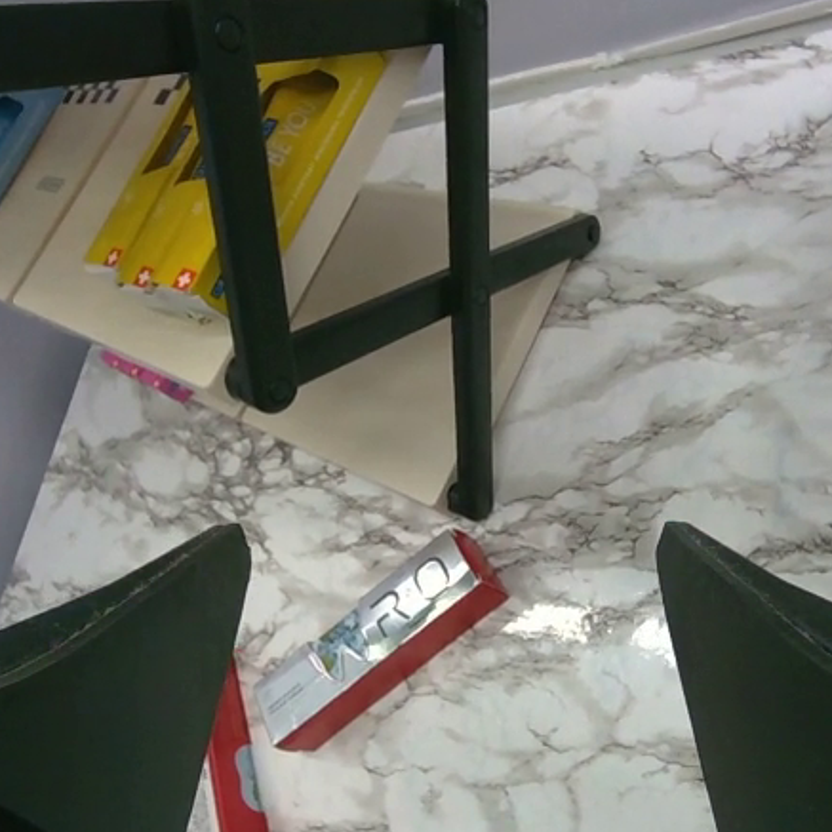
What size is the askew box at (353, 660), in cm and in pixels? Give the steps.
Physical span ≈ 19.0 cm
Endpoints: (268, 728), (485, 557)
Span in pixels = √((485 − 268)² + (728 − 557)²) = 276 px
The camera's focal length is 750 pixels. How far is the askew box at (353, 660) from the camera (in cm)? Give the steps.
Distance from the camera = focal length × physical span ÷ span in pixels = 750 × 19.0 ÷ 276 = 51.6 cm
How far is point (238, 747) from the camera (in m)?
0.546
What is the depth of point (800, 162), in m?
0.506
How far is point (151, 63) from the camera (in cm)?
27.5
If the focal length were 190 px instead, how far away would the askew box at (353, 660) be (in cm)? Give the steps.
Distance from the camera = focal length × physical span ÷ span in pixels = 190 × 19.0 ÷ 276 = 13.1 cm
